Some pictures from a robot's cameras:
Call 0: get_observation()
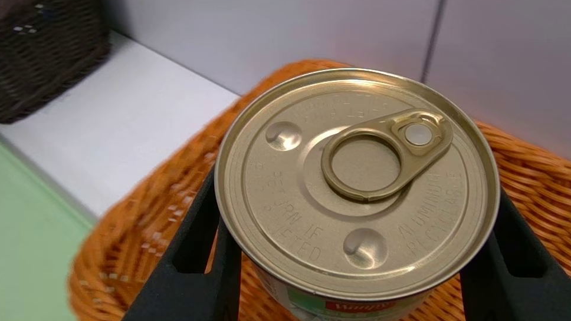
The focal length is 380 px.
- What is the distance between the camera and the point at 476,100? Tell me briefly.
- It's about 21cm away.
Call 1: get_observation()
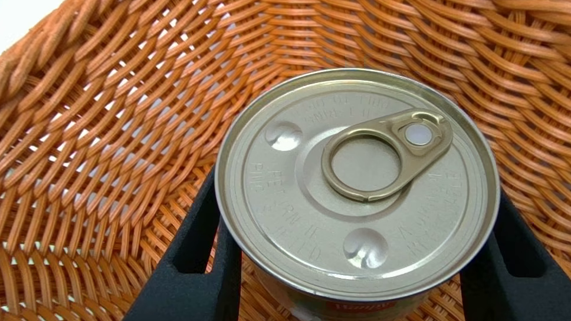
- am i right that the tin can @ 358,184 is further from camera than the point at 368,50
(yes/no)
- No.
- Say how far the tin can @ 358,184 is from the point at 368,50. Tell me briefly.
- 9cm
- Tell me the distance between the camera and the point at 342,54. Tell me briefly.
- 17cm.
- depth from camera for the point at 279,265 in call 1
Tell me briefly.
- Somewhere near 8cm.
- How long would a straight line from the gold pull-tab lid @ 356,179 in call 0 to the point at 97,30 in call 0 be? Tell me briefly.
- The distance is about 40cm.
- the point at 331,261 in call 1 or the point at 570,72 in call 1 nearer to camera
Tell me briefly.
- It's the point at 331,261 in call 1.
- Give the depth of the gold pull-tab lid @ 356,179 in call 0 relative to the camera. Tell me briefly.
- It's roughly 9cm from the lens.
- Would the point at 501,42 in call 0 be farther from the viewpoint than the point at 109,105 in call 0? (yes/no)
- No.
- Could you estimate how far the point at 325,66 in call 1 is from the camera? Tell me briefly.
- 19cm, roughly.
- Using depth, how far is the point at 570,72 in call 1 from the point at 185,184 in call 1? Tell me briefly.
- It's about 16cm.
